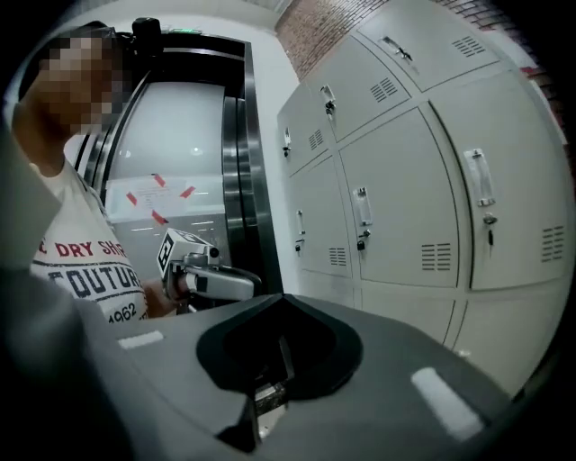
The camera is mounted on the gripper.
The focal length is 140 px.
range to the spot at (266, 283) (centimeters) ... 57.0
more distant of the spot at (206, 226) / the spot at (196, 264) ... spot at (206, 226)
the spot at (251, 130) range from camera (centimeters) ... 61.6
closer: the spot at (274, 188) or the spot at (377, 127) ... spot at (377, 127)
the spot at (364, 148) camera range (centimeters) ... 32.5
Euclidean distance the spot at (377, 127) to the spot at (274, 188) (centimeters) ... 49.7
